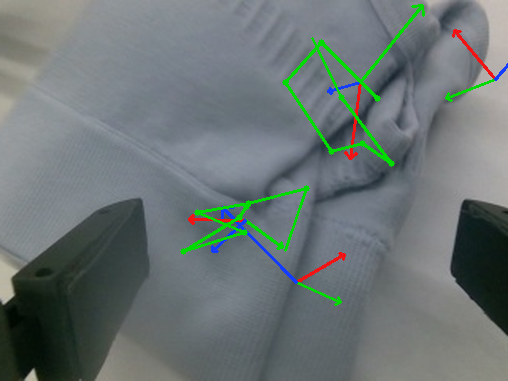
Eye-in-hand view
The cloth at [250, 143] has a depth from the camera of 0.112 metres.
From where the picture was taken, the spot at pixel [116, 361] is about 0.122 metres away.
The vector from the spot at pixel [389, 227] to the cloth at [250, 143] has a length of 0.051 metres.
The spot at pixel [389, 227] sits 0.105 metres from the camera.
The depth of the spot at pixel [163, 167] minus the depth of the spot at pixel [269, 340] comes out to 0.021 metres.
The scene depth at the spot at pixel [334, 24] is 0.114 metres.
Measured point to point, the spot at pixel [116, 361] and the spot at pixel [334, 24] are 0.138 metres apart.
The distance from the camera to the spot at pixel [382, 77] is 0.115 metres.
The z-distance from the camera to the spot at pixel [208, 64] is 0.114 metres.
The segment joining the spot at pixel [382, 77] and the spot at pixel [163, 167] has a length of 0.080 metres.
